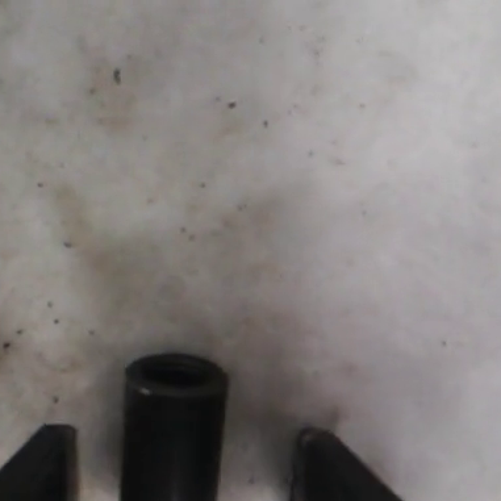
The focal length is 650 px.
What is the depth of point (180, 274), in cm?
11.8
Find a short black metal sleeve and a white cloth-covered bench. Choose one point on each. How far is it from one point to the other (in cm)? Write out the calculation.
Short black metal sleeve: pixel (172, 475), depth ≈ 11.1 cm
White cloth-covered bench: pixel (343, 197), depth ≈ 11.1 cm
Difference in the image plane ≈ 5.6 cm
Depth difference = 11.1 - 11.1 = 0.0 cm
Straight-line distance = sqrt(difference in the image plane^2 + depth difference^2) = sqrt(5.6^2 + 0.0^2) = 5.6 cm
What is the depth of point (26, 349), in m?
0.125
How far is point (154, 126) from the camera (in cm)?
11.2
